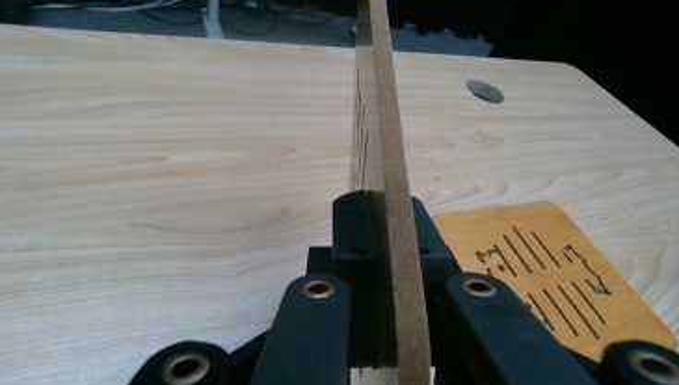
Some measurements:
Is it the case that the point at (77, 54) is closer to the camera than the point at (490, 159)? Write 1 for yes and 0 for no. 1
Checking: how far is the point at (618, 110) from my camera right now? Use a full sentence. The point at (618, 110) is at a depth of 57.1cm.
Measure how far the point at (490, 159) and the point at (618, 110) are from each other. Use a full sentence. As the crow flies, the point at (490, 159) to the point at (618, 110) is 31.3cm.
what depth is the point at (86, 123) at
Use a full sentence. The depth of the point at (86, 123) is 28.5cm.
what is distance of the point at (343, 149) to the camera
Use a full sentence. The point at (343, 149) is at a depth of 34.2cm.
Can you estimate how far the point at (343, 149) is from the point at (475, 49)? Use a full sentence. Measured in 3D, the distance from the point at (475, 49) to the point at (343, 149) is 226.3cm.
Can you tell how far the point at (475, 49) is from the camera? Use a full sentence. The point at (475, 49) sits 232.3cm from the camera.
